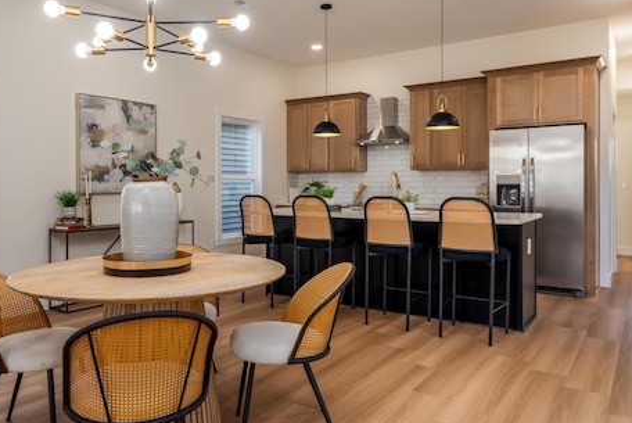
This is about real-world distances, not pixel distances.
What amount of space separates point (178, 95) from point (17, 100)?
195 centimetres

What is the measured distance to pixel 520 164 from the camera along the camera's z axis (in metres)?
5.81

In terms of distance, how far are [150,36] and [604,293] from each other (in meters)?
5.38

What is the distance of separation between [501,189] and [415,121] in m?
1.47

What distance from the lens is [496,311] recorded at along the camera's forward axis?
4361 millimetres

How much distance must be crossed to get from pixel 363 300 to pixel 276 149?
331 centimetres

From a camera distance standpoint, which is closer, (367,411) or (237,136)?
(367,411)

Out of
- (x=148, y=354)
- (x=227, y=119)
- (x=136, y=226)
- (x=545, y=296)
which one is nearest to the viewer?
(x=148, y=354)

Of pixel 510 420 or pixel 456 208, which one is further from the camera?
pixel 456 208

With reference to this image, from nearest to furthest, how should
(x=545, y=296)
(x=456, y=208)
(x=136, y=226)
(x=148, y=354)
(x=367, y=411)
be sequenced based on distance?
(x=148, y=354) < (x=136, y=226) < (x=367, y=411) < (x=456, y=208) < (x=545, y=296)

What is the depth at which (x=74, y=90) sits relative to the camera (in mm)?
4729

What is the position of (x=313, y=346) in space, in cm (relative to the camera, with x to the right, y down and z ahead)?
(-1, 56, 221)

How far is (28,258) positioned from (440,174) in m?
4.99

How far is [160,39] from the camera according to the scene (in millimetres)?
5527

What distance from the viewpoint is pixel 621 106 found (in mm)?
9041

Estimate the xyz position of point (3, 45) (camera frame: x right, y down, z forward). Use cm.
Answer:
(-268, -143, 414)

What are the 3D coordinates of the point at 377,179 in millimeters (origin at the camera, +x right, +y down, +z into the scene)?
(865, -462, 7447)

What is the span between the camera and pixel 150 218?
7.60ft

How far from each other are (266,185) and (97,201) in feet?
9.32

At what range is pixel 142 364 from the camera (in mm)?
1594

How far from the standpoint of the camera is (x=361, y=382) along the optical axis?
311 cm

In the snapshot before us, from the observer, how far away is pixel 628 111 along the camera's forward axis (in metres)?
8.97

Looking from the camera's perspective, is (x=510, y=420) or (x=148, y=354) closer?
(x=148, y=354)
